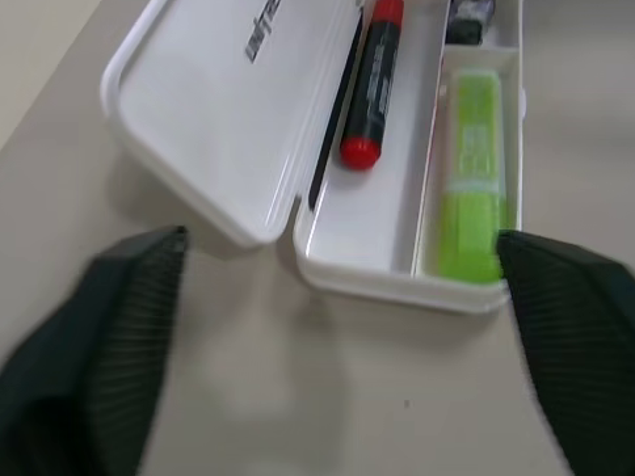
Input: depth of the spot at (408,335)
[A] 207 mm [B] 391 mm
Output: A
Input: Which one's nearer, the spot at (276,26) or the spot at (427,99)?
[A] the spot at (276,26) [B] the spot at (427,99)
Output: A
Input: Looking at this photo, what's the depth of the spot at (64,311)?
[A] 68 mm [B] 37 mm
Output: A
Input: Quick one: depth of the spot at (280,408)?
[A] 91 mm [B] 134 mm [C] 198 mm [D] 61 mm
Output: C
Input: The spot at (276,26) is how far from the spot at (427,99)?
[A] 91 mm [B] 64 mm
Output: A
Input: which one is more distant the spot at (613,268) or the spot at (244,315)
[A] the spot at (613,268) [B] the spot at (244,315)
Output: B
